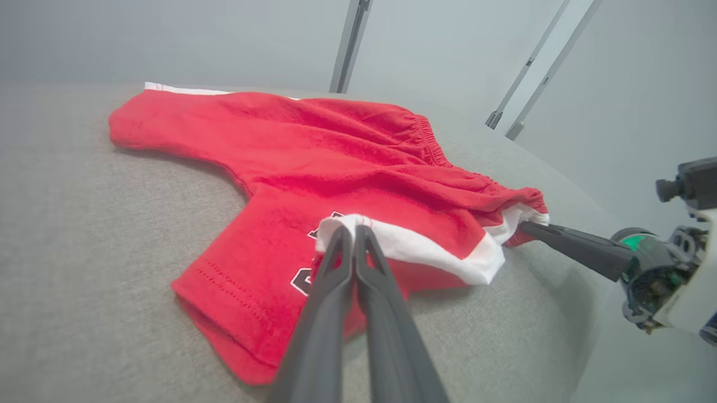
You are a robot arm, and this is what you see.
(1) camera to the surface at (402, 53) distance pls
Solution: Around 855 mm.
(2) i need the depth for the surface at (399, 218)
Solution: Close to 210 mm.
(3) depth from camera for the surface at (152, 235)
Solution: Somewhere near 155 mm.
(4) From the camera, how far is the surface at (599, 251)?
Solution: The camera is 214 mm from the surface at (599, 251).
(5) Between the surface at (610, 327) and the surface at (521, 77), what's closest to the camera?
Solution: It's the surface at (610, 327).
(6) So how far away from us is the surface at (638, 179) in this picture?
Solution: Estimated at 992 mm.
